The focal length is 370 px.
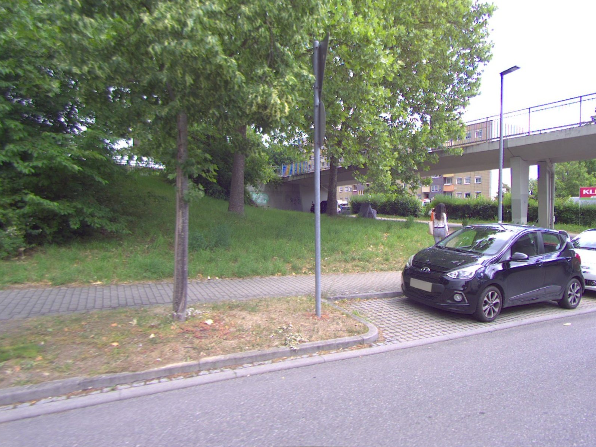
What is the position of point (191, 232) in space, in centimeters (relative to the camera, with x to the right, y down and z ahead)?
(-269, 22, 939)

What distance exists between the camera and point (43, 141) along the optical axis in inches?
307

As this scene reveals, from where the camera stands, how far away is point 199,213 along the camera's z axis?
13353mm

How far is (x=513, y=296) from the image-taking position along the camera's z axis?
5.98 metres

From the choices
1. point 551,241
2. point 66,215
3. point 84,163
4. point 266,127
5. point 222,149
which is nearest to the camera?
point 266,127

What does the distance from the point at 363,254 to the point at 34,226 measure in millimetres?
8011

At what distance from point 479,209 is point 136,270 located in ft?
80.9

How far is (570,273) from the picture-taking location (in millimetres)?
6899

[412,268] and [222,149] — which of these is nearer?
[412,268]

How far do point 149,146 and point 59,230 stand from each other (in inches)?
219

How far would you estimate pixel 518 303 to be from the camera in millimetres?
6599

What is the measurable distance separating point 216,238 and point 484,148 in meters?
14.8

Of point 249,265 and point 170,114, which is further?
point 249,265

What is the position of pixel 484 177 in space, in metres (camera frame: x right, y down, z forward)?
(33.13, -7.83, 63.67)

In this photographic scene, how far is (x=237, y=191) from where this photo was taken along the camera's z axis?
47.7ft

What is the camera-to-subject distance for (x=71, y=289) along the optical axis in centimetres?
586

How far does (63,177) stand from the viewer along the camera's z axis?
894 cm

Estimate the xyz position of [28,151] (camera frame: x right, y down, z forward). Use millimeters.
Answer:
(-5905, -1526, 8344)

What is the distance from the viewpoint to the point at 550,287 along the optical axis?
20.9 feet

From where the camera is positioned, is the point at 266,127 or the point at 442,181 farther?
the point at 442,181

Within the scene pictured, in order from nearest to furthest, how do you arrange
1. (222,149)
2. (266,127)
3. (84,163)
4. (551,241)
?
(266,127) < (551,241) < (84,163) < (222,149)

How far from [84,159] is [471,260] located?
8.48m

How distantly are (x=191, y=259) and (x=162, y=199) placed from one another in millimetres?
7456
